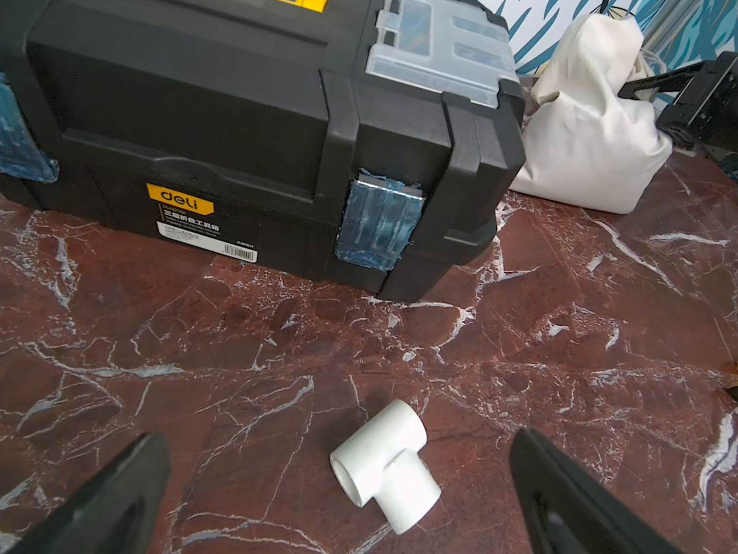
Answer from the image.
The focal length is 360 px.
Is the closest approach of the TCP's axis to the toolbox at 197,85 within 4.9 centimetres? Answer yes or no.
No
Say whether the arm needs to shift left or right to align with the bag at 597,150.
Right
tool tip to the white pipe tee at 379,469, in tool frame
Don't use digits.
Right three centimetres, down fourteen centimetres, forward eight centimetres
Robot, how far forward along the gripper's pointing direction is the bag at 597,150 from your fingertips? Don't use digits.
Thirty-two centimetres
how far forward must the claw go to be level with the toolbox at 197,85
Don't use digits.
Fifteen centimetres
